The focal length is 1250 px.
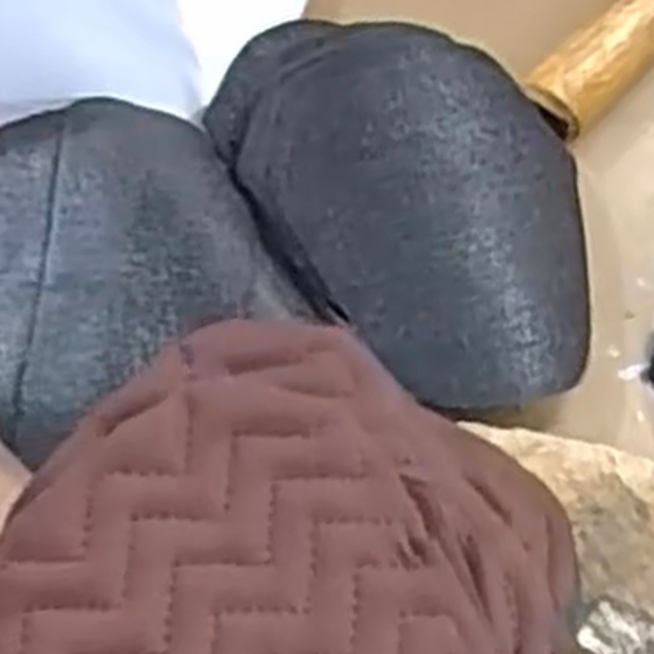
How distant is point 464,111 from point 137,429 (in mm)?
152

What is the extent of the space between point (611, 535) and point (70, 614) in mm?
131

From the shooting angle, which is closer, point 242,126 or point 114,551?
point 114,551

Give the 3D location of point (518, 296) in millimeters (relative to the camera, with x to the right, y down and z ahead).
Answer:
(51, -8, 330)

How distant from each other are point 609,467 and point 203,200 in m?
0.127

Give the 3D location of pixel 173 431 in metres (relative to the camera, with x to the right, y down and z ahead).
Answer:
(-0.030, 0.020, 0.248)

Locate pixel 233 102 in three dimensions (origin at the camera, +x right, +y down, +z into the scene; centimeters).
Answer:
(-2.8, -6.7, 37.6)

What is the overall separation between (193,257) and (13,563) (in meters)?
0.114

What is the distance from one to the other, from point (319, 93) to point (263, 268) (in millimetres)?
56

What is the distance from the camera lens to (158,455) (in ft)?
0.805

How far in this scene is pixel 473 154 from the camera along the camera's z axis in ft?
1.138

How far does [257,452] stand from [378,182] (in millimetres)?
115

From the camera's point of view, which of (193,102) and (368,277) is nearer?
(368,277)

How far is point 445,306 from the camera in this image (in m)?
0.326

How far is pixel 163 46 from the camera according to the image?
1.166ft

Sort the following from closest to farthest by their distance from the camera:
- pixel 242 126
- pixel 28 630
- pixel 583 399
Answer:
pixel 28 630
pixel 583 399
pixel 242 126

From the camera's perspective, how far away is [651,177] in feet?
1.260

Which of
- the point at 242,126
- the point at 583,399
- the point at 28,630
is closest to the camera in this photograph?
the point at 28,630

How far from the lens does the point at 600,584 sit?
289mm

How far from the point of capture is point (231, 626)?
0.765ft

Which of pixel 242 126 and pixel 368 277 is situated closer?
pixel 368 277

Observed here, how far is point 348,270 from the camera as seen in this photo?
335 millimetres

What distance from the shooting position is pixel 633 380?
1.117 ft
